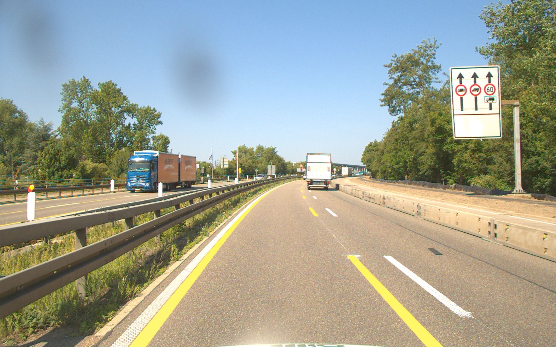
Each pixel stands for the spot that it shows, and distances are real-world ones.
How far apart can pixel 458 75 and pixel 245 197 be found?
48.9ft

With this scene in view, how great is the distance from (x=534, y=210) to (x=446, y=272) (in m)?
13.4

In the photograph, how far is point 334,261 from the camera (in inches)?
327

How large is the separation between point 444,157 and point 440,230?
3527 centimetres

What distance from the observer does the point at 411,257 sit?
8909mm

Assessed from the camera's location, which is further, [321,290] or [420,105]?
[420,105]

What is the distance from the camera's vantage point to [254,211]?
19.6 m

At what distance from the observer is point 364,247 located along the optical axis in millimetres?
10106

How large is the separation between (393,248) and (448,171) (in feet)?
130

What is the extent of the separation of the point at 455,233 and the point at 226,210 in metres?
9.74

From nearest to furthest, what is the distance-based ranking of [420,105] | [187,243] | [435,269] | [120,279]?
1. [120,279]
2. [435,269]
3. [187,243]
4. [420,105]

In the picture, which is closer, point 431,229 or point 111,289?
point 111,289

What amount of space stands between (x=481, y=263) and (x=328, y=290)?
347 cm

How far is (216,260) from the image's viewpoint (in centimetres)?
845

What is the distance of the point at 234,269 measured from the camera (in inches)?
304

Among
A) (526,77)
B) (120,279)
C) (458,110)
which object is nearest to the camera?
(120,279)

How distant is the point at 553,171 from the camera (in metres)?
26.4

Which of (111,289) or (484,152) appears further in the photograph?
(484,152)

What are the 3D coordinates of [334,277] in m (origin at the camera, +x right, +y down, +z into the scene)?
(0.78, 1.54, 7.06)

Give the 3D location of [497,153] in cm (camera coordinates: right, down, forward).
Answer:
(1771, -135, 3848)

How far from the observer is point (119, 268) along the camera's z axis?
703cm

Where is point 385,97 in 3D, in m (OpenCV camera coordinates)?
(11.94, -8.19, 54.55)

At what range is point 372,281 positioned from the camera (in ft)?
22.6
